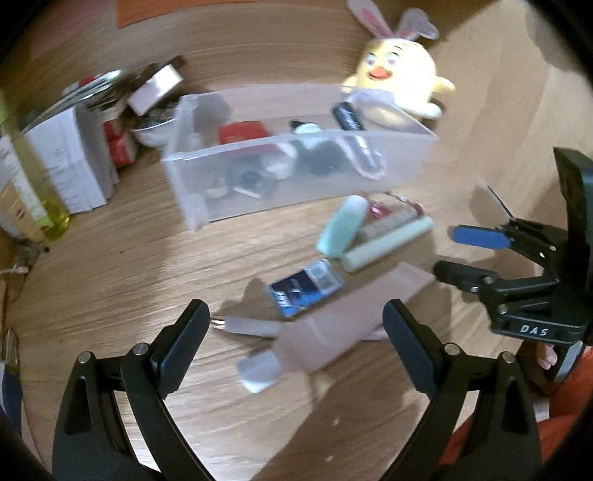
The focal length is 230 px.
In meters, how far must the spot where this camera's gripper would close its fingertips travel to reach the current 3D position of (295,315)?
0.025

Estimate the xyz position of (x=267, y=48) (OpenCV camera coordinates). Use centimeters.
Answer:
(-4.7, -31.5, 27.5)

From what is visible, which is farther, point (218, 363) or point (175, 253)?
point (175, 253)

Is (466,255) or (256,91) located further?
(256,91)

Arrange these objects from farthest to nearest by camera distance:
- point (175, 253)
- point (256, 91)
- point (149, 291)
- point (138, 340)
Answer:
point (256, 91)
point (175, 253)
point (149, 291)
point (138, 340)

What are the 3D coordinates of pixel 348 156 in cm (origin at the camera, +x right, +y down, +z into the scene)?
(4.6, -7.1, 18.3)

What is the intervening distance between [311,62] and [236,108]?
0.198 meters

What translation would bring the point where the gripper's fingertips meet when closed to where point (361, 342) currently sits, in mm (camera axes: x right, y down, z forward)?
(44, 35, 7)

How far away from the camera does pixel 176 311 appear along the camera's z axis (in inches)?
5.61

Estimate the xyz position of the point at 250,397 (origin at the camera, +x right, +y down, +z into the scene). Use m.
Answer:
(-0.028, 0.097, 0.112)

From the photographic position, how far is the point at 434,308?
0.504 ft

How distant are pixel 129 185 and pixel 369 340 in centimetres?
30.6

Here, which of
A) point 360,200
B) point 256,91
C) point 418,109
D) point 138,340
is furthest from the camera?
point 418,109

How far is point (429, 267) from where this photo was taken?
178 millimetres

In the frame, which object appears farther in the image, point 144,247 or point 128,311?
point 144,247

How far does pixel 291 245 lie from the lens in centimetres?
18.6

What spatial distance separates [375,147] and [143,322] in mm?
238

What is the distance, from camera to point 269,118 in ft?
0.916

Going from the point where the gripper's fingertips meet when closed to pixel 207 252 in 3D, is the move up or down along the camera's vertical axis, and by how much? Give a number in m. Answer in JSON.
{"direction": "up", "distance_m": 0.023}

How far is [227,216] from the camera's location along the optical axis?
0.196 m

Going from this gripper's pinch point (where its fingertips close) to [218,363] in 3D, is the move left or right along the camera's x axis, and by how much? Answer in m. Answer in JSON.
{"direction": "left", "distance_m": 0.049}

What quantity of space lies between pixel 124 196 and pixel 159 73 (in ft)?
0.540

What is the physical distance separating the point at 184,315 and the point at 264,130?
8.41 inches

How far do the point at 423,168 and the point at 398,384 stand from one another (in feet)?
0.931

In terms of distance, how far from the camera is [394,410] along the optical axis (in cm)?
10.6

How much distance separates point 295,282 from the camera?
0.157m

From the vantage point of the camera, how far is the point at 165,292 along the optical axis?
0.493ft
